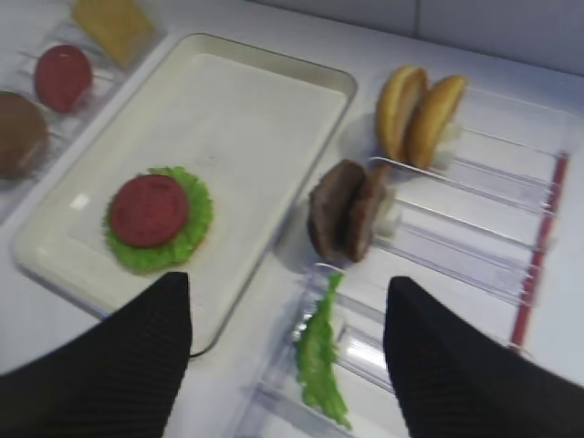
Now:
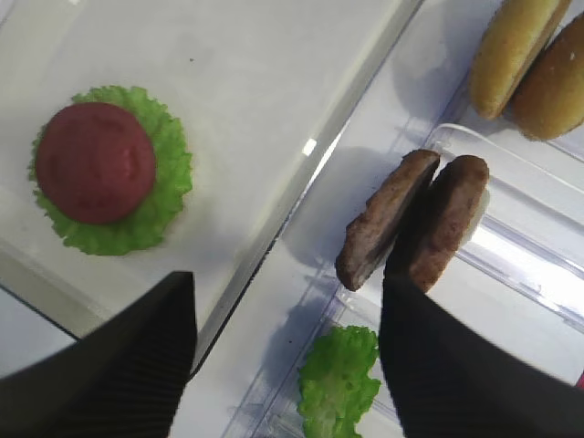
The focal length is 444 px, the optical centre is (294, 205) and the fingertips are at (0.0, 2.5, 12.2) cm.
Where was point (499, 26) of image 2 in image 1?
[381, 97]
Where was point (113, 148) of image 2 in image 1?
[161, 199]
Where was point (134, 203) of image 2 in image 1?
[174, 229]
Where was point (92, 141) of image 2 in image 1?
[147, 196]
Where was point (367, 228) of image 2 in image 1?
[321, 189]
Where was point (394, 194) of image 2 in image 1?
[334, 173]
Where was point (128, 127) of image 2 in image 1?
[171, 186]
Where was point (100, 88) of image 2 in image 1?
[154, 168]
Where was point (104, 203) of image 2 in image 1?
[153, 232]
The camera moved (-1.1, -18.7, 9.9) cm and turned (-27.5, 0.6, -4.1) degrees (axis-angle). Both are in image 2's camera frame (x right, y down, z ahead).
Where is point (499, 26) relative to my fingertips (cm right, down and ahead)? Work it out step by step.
Same point in image 1: (381, 97)
Lens distortion: small
With the camera's turn undone = (381, 97) rotated by (27.5, -0.6, 4.1) degrees = (419, -173)
Parallax in y = -173 - 26 = -199 px
Pixels from centre = -173 - 205 = -378 px
Depth = (focal length × move down - pixels from centre × move ahead) / parallax = (444 × (-18.7) - (-378) × 9.9) / (-199) = (-8302.8 - (-3742.2)) / (-199) = -4560.6 / (-199) = 22.9 cm
Right of the camera ≈ 10.4 cm
Down from the camera ≈ -9.1 cm
From the fingertips = (right, down, depth) - fingertips = (10.4, -9.1, 22.9) - (0.0, 2.5, 12.2) = (10.4, -11.6, 10.7) cm
Is that point where the fingertips would close? no
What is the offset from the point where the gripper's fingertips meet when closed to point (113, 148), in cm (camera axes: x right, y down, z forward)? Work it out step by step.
Same point in image 1: (161, 199)
Lens distortion: small
With the camera's turn undone = (161, 199) rotated by (27.5, -0.6, 4.1) degrees = (146, -46)
Parallax in y = -46 - 148 = -194 px
Pixels from centre = -46 - 205 = -251 px
Depth = (focal length × move down - pixels from centre × move ahead) / parallax = (444 × (-18.7) - (-251) × 9.9) / (-194) = (-8302.8 - (-2484.9)) / (-194) = -5817.9 / (-194) = 30.0 cm
Right of the camera = (x - centre x) × depth / focal length = (113 - 294) × 30.0 / 444 = -12.2 cm
Down from the camera = (y - centre y) × depth / focal length = (148 - 205) × 30.0 / 444 = -3.9 cm
From the fingertips = (right, down, depth) - fingertips = (-12.2, -3.9, 30.0) - (0.0, 2.5, 12.2) = (-12.2, -6.4, 17.8) cm
Is that point where the fingertips would close? no
